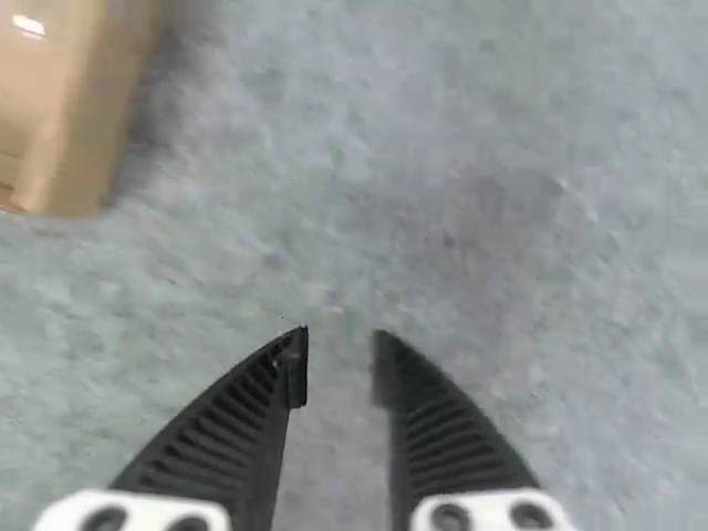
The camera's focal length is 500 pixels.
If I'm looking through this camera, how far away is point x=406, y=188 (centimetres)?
Looking through the camera, point x=406, y=188 is about 20.5 centimetres away.
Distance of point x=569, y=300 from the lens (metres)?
Relative to the camera, point x=569, y=300 sits at a depth of 0.222 metres.
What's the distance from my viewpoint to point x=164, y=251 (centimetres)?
The distance from the camera to point x=164, y=251 is 19.1 centimetres.
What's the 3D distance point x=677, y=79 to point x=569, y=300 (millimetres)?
Point x=677, y=79 and point x=569, y=300 are 108 millimetres apart.
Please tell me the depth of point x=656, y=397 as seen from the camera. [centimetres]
From the viewpoint of this photo, point x=656, y=397 is 23.3 centimetres away.
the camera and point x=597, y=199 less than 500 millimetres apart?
yep
